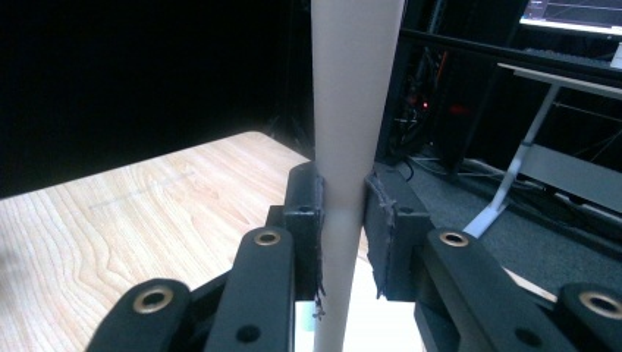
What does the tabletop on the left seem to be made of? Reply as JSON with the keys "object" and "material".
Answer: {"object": "tabletop", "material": "wood or wood-effect laminate"}
Say which is nearer to the lens: pixel (448, 170) or pixel (44, 50).
Answer: Pixel (44, 50).
Is the gap between the camera and pixel (251, 207) smaller than 100 cm? (Y/N)
Answer: Y.
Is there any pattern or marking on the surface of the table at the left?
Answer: Yes, it has a pale wood-grain pattern with fine streaks.
I want to know how far pixel (251, 207) is from the spot near (354, 110). (Unit: cm)
Answer: 39.4 cm.
Find the difference in distance from the camera, pixel (37, 140) versus the spot near (354, 110). (Unit: cm)
Answer: 96.9 cm.
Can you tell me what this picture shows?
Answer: A black two-fingered gripper holds a long, plain whitish rod-like object above a light wood-look table, with a dark room, another desk and part of a lit screen in the background.
